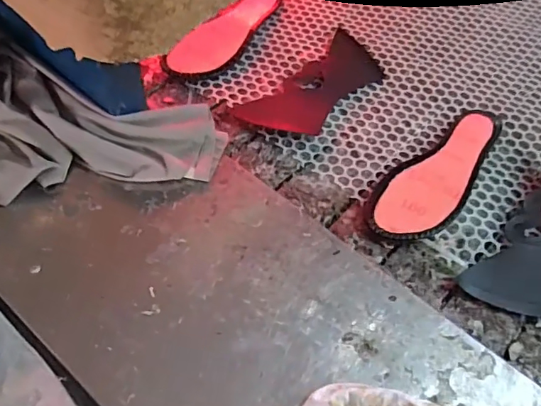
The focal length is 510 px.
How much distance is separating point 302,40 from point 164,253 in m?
0.369

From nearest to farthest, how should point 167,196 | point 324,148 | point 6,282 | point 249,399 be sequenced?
1. point 249,399
2. point 6,282
3. point 167,196
4. point 324,148

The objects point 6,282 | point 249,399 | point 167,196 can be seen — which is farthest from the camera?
point 167,196

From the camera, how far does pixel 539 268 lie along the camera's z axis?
0.483m

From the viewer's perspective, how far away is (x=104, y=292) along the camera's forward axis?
0.417 meters

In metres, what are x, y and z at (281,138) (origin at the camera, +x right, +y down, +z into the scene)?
(0.012, -0.073, 0.570)

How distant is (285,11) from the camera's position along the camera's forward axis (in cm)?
70.6

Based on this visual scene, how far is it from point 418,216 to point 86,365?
0.329m

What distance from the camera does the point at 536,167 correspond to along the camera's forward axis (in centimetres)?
56.8

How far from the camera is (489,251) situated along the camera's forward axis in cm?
49.7

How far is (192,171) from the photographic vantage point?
0.494 meters

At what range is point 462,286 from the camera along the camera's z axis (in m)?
0.479

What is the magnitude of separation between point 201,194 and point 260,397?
19.5cm

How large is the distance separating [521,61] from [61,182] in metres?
0.594

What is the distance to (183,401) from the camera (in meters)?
0.375

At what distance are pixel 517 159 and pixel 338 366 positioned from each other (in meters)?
0.337

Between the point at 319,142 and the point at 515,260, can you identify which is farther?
the point at 319,142

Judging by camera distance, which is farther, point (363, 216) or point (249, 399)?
point (363, 216)

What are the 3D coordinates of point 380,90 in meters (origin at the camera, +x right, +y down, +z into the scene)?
(0.136, -0.139, 0.627)

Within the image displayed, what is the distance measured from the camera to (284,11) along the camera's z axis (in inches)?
27.75

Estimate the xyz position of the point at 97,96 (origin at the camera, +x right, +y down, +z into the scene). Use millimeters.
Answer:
(-162, -100, 477)

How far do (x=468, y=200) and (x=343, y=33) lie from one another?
0.925 feet

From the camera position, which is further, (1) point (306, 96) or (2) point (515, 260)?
(1) point (306, 96)
